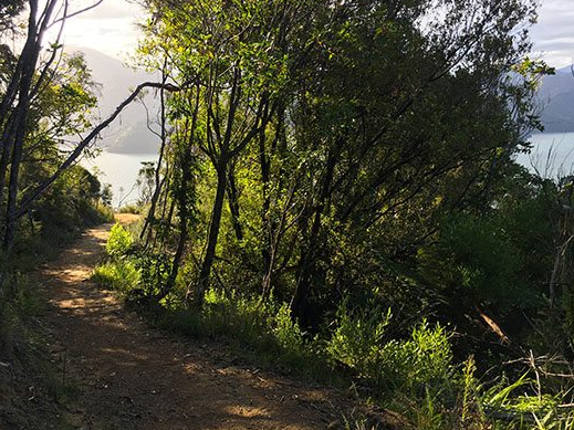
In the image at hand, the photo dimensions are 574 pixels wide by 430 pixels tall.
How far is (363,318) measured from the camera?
20.3 ft

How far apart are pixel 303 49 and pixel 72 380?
5713 mm

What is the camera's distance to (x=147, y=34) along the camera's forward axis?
8980 mm

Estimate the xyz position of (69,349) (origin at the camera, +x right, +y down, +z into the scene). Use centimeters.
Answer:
(-273, 169, 584)

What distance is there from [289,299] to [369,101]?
447 centimetres

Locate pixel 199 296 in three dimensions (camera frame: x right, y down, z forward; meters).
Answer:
(-1.39, 1.30, 7.45)

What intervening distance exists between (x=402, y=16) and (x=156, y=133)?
6.35 meters

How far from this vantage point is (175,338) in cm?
646

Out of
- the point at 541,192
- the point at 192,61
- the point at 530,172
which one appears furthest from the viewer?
the point at 530,172

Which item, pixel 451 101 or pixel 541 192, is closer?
pixel 451 101

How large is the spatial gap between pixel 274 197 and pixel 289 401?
198 inches

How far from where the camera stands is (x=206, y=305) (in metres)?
7.40

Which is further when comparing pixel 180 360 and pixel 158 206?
pixel 158 206

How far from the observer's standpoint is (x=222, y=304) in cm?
720

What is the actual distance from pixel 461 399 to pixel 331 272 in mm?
5512

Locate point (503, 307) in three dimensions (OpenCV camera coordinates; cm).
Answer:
(458, 196, 1000)

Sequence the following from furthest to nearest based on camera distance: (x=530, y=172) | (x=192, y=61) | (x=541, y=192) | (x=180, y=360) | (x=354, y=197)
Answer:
1. (x=530, y=172)
2. (x=541, y=192)
3. (x=354, y=197)
4. (x=192, y=61)
5. (x=180, y=360)

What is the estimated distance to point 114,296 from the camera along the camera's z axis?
8.60m

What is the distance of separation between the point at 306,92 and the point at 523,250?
25.1 feet

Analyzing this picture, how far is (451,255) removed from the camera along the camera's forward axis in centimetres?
974

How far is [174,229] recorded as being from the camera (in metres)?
8.67

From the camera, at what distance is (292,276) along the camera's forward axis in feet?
33.6

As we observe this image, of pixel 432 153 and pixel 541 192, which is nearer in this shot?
pixel 432 153
